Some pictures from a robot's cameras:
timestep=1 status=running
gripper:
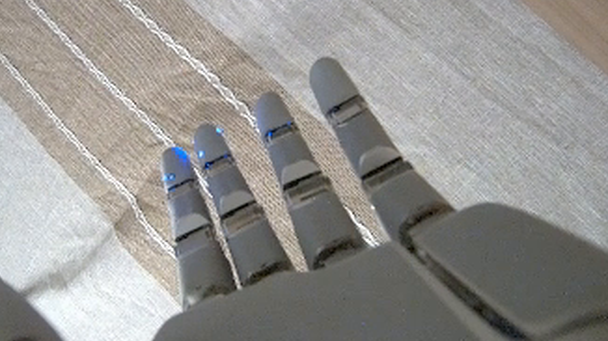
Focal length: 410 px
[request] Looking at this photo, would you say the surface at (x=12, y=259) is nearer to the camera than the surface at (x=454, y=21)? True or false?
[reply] False
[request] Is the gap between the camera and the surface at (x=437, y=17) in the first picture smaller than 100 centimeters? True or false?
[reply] True
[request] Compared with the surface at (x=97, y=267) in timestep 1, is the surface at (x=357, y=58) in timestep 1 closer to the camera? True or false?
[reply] True
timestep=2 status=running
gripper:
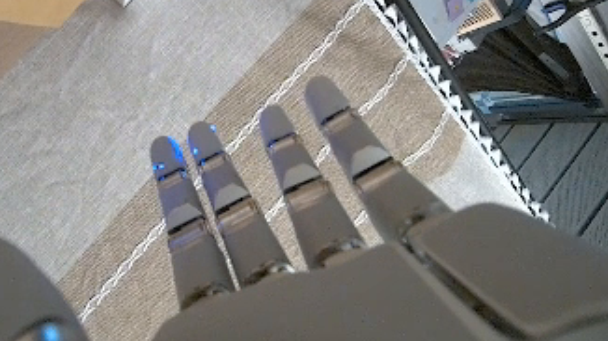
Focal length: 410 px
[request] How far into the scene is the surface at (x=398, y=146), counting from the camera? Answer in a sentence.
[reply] The depth is 67.8 centimeters.
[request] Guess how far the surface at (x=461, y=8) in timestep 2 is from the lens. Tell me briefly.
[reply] 157.3 centimeters.
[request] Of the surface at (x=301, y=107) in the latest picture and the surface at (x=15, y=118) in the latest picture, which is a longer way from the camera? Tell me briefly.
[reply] Looks like the surface at (x=301, y=107) in the latest picture.
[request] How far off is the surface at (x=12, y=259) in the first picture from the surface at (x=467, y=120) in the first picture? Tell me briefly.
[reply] Around 74.4 centimeters, point to point.
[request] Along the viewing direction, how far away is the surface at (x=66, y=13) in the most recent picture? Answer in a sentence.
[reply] I'd say 27.8 centimeters.
